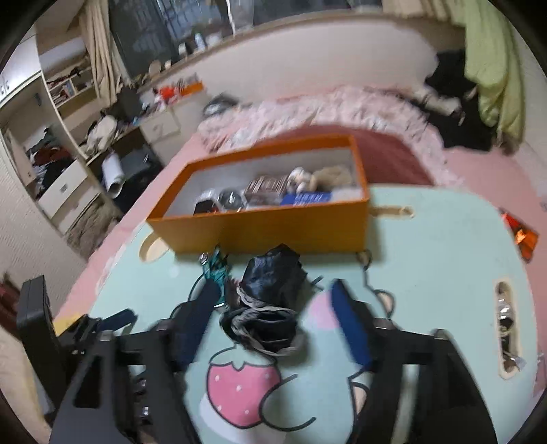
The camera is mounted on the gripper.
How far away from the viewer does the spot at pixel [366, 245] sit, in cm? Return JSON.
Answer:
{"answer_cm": 19.7}
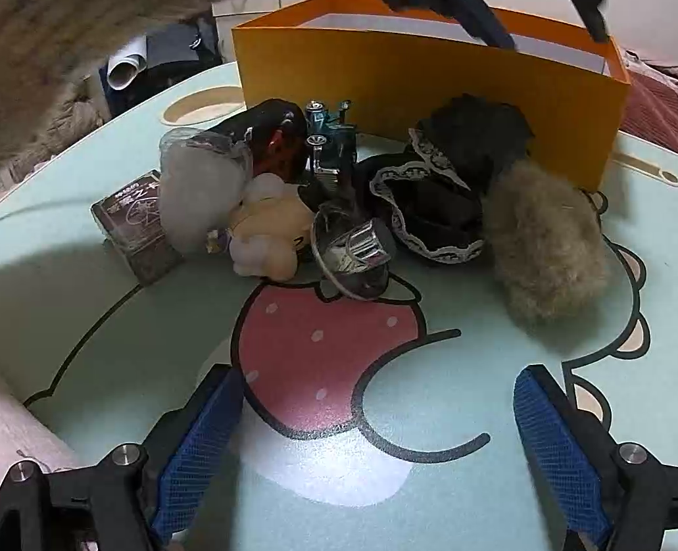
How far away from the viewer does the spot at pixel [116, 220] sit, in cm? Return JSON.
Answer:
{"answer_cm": 17.3}
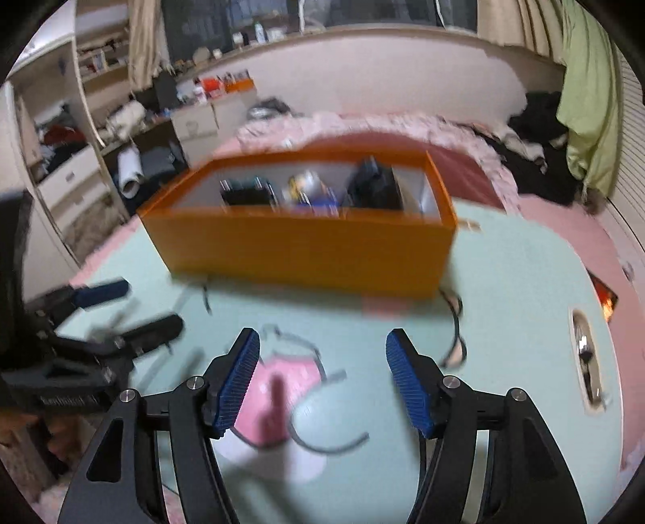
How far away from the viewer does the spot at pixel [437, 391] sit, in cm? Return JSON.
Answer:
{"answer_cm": 6.6}
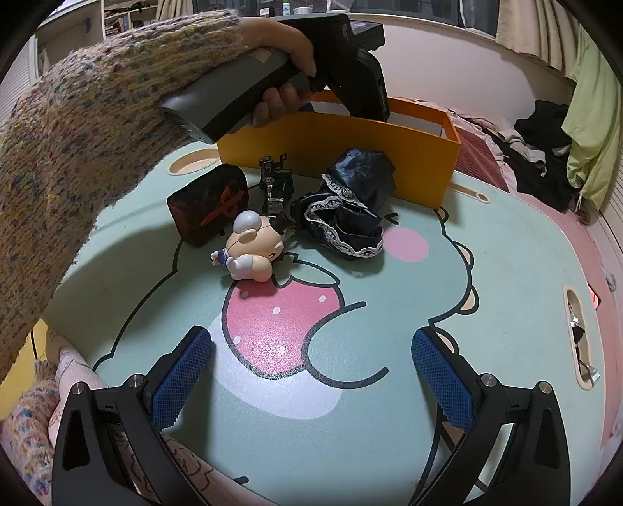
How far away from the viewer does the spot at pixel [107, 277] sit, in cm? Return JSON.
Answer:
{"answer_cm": 14.7}
